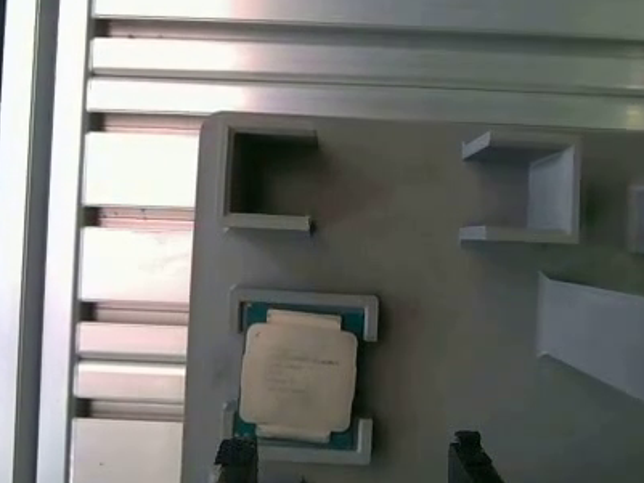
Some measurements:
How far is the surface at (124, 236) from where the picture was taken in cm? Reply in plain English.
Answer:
I'd estimate 26.5 cm.
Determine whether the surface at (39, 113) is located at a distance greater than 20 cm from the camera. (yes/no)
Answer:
yes
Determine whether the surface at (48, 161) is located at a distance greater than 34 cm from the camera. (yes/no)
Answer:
no
